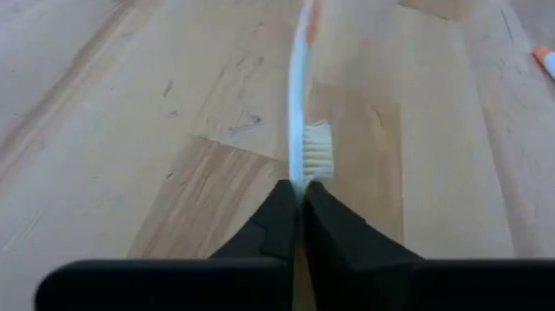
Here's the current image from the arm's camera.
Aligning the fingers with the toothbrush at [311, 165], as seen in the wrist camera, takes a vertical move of 0.3 in up.
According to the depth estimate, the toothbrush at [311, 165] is 4.4 in from the camera.
